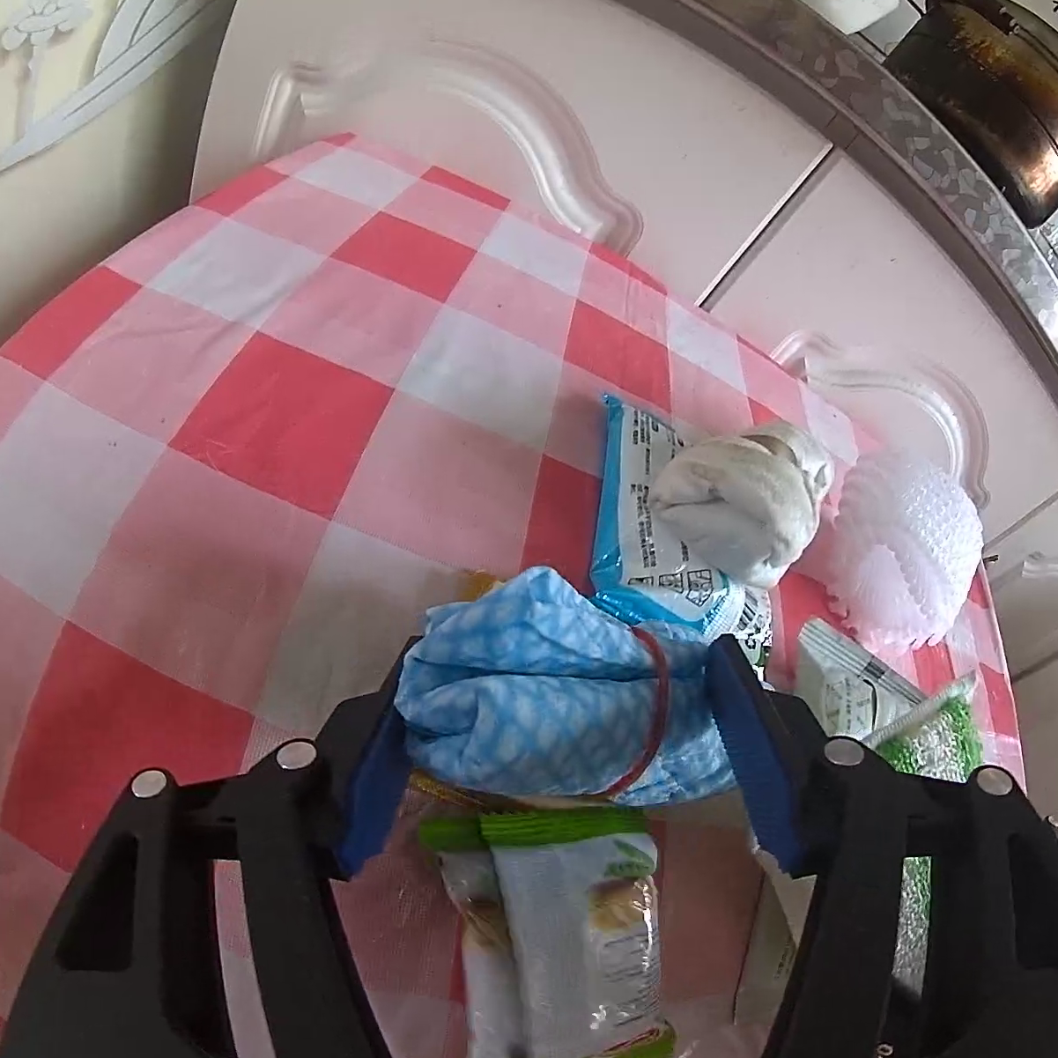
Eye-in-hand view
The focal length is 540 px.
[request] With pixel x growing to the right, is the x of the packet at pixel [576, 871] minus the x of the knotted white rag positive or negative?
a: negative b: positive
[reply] a
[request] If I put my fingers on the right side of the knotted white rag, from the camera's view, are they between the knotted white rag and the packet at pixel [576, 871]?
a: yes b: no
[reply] b
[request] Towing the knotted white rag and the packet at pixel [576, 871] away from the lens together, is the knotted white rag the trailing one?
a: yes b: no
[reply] b
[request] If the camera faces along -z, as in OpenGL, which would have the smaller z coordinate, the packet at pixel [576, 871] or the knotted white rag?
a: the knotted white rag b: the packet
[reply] a
